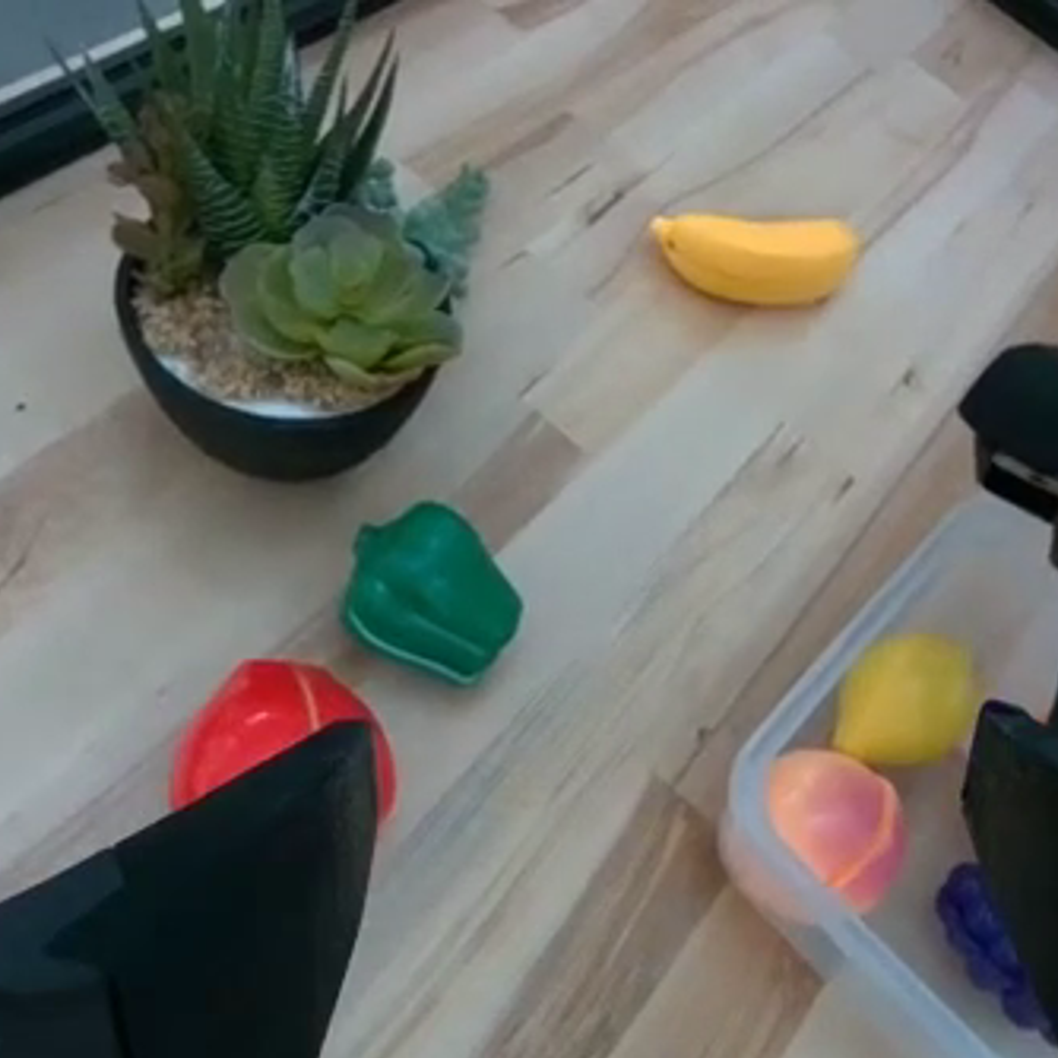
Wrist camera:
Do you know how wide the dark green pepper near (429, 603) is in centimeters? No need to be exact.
5 centimeters
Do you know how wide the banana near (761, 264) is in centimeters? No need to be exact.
3 centimeters
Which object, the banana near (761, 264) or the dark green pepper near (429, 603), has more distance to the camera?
the banana
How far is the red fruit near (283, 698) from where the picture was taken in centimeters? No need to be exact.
28 centimeters
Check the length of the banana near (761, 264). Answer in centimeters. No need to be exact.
8 centimeters
